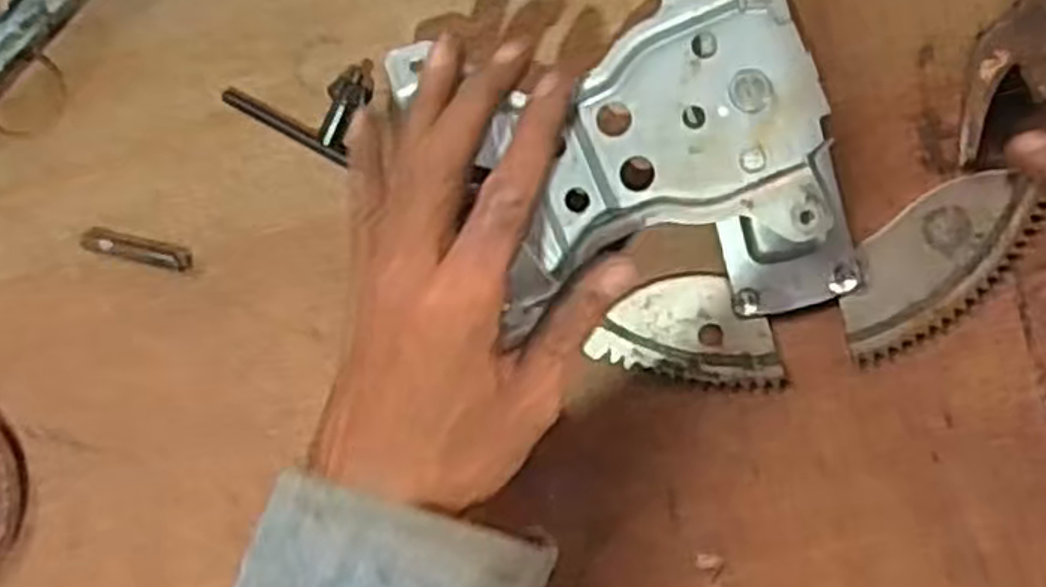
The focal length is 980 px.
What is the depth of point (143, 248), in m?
0.42
